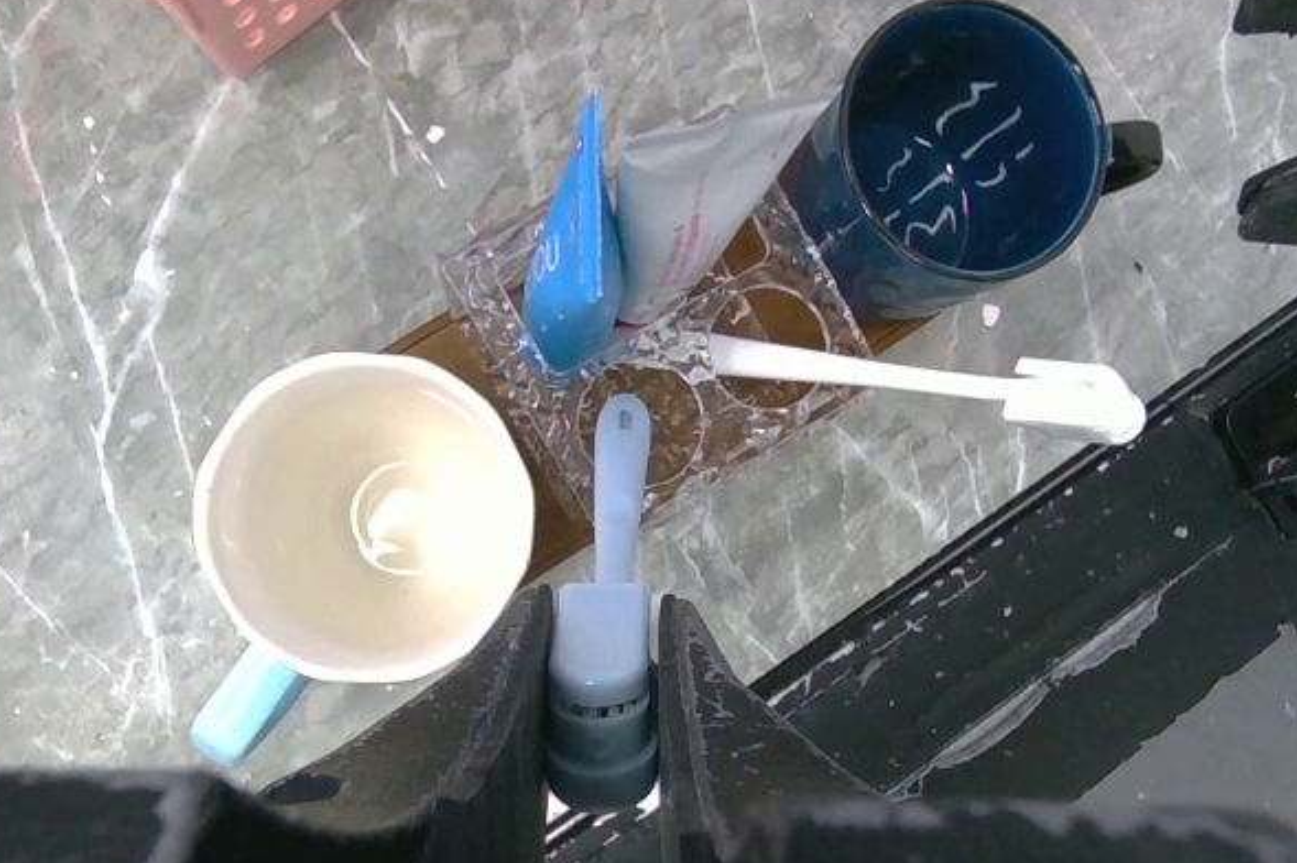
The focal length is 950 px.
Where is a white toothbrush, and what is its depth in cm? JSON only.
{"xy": [1066, 399], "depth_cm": 22.8}
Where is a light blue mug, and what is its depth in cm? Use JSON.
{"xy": [362, 518], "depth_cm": 32.0}
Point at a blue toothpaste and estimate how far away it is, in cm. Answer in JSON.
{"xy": [575, 278], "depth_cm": 22.2}
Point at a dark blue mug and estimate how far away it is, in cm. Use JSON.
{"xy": [956, 166], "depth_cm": 35.9}
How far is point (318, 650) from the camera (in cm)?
23.8
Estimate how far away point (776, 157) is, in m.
0.23
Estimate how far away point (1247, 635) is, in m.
0.43
